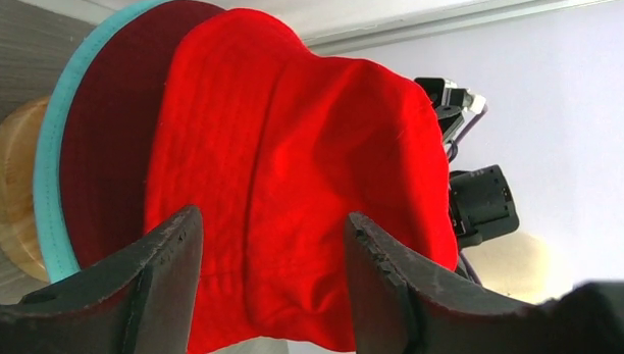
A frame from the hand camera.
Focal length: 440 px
The teal brim at [54, 183] lies at roughly 217 millimetres from the camera.
Taking the point at [283, 37] as the reference, the point at [529, 272] is farther away by 345 millimetres.
Of the red hat at [294, 143] and the point at [534, 117], the camera is farther from the point at [534, 117].
Seen from the camera, of the point at [334, 310] and the point at [576, 173] the further one is the point at [576, 173].
From the camera, the point at [314, 267] is more distant than the point at [428, 274] by 134 millimetres.
